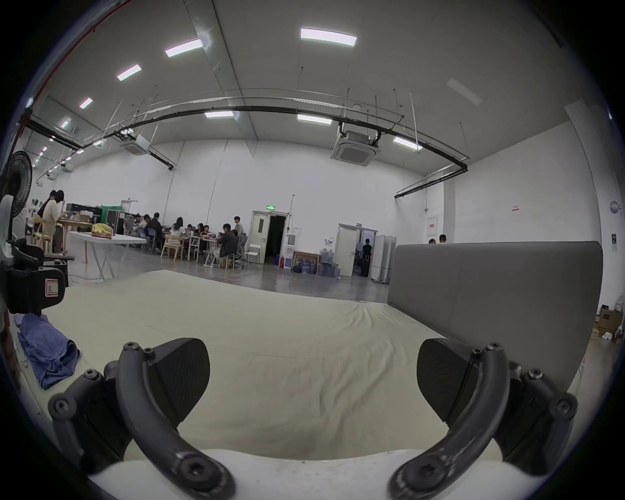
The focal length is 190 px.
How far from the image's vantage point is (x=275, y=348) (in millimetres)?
585

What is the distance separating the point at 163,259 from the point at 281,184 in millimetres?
5130

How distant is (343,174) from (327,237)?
2.796 metres

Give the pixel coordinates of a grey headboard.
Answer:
(490, 298)

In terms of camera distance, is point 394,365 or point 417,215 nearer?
point 394,365

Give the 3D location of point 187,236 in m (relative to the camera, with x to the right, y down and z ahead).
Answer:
(-3.755, -0.401, 4.721)

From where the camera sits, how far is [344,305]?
1.295 meters

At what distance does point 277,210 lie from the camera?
7.163 meters

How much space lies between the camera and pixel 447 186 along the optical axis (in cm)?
649.1

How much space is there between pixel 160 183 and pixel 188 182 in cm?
179.3

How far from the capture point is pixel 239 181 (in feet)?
22.933

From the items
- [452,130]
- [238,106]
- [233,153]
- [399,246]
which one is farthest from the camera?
[233,153]

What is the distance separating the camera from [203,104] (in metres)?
4.248

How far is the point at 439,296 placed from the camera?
0.865 metres

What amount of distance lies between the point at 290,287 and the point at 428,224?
23.166 feet

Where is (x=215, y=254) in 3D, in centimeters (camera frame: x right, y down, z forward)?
(-263.5, 12.2, 456.8)

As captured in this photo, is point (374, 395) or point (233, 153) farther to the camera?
point (233, 153)

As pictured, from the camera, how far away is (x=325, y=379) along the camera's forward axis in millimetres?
446
